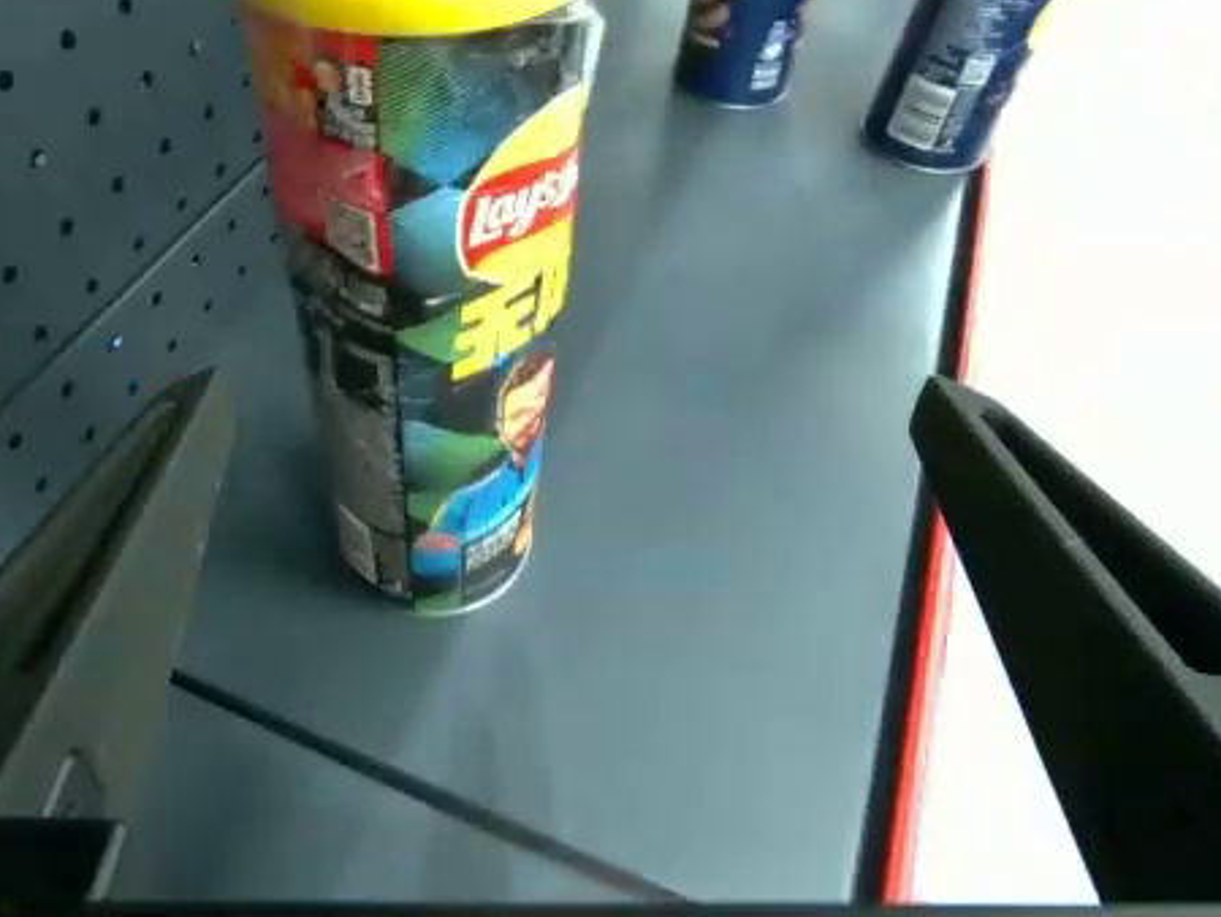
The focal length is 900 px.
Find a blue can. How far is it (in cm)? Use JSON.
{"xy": [980, 4], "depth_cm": 42.0}
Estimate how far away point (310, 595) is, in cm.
31.0
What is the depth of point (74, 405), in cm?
32.4
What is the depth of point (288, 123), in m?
0.169
